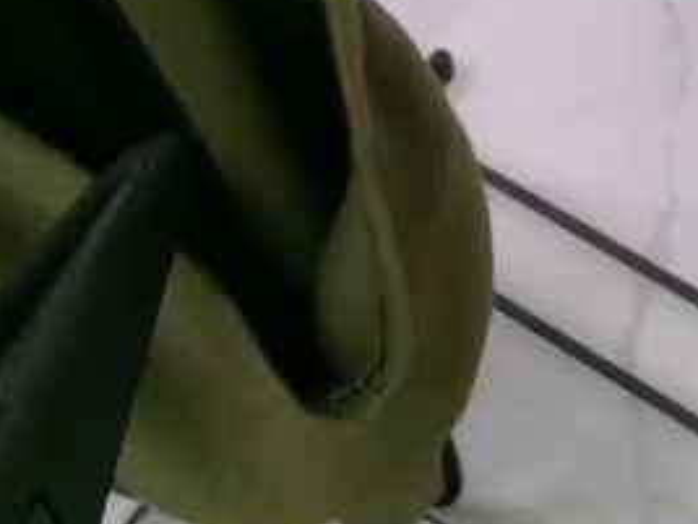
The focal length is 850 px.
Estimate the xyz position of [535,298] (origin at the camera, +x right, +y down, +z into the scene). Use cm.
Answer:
(23.7, 4.5, 105.4)

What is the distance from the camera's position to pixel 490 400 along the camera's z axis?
3.309 ft

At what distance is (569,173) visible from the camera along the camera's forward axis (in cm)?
111.8

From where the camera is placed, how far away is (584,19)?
3.985ft

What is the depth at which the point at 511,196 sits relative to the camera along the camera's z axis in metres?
1.107

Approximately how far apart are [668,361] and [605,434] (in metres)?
0.122

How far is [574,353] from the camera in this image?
1.022 meters

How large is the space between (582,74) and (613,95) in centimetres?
5.6

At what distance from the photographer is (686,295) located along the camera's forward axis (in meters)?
1.037

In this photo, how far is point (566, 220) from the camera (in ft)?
3.574

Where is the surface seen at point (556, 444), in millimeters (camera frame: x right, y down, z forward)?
(245, 212, 987)

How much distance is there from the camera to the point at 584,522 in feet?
3.133

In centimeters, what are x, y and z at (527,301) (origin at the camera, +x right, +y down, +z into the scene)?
(22.7, 4.8, 105.3)

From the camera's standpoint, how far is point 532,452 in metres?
0.989
